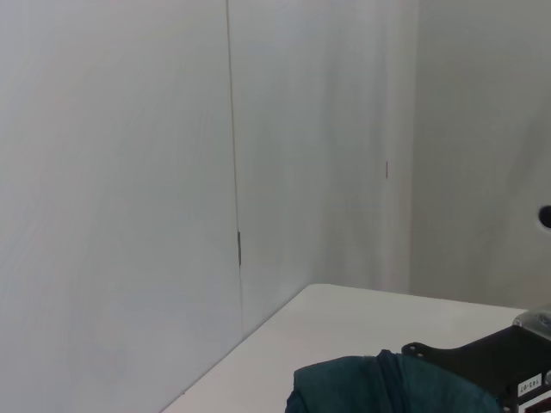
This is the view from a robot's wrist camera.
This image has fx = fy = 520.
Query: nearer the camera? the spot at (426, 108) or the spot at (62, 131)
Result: That would be the spot at (62, 131).
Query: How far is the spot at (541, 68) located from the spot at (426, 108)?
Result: Just about 0.31 m.
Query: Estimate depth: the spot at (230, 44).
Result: Depth: 0.59 m.
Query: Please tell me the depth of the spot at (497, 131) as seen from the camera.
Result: Maybe 1.48 m.
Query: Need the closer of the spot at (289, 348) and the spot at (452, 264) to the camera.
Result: That's the spot at (289, 348).
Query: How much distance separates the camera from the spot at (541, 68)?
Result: Approximately 1.40 m.
